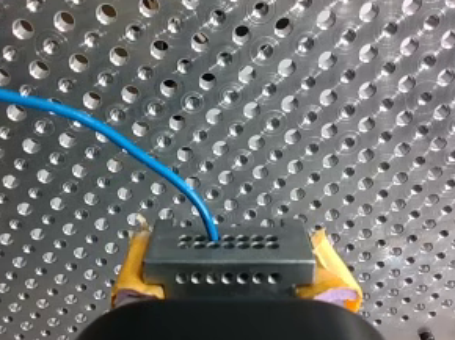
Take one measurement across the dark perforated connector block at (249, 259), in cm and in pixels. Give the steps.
True size: about 4.0 cm
Edge pixels: (145, 259), (313, 259)
Size in pixels = 313 - 145 = 168 px
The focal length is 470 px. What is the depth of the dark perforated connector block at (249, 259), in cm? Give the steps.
Distance = focal length * true size / size in pixels = 470 * 4.0 / 168 = 11.2 cm
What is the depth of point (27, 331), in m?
0.344
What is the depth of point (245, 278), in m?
0.113
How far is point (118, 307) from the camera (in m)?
0.084
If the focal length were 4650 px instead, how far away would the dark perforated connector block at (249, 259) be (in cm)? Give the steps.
Distance = focal length * true size / size in pixels = 4650 * 4.0 / 168 = 110.7 cm
